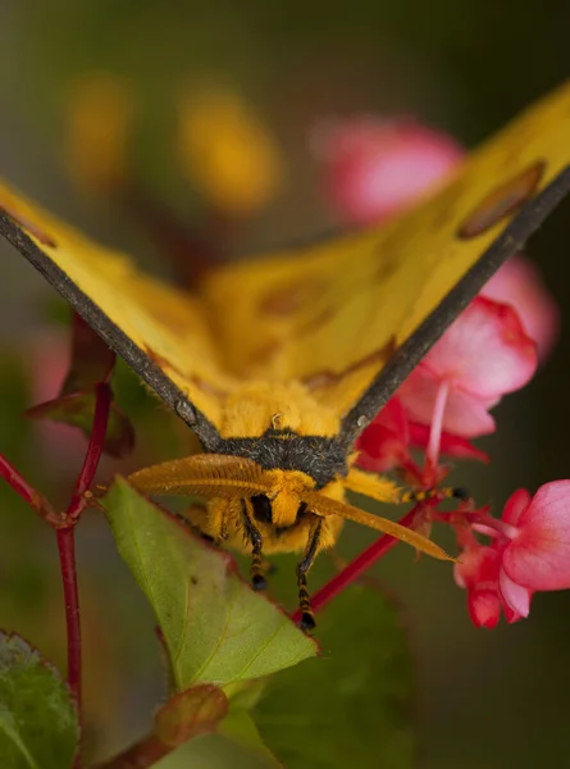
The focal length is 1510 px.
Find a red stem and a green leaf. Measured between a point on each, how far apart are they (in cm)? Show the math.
Red stem: pixel (69, 536), depth ~ 18.2 cm
Green leaf: pixel (201, 599), depth ~ 17.3 cm
Gap across the image ~ 1.8 cm
Depth gap = 18.2 - 17.3 = 0.9 cm
Total distance = sqrt(gap across the image**2 + depth gap**2) = sqrt(1.8**2 + 0.9**2) = 2.0 cm
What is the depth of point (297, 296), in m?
0.266
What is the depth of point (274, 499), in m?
0.185
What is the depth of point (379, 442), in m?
0.205
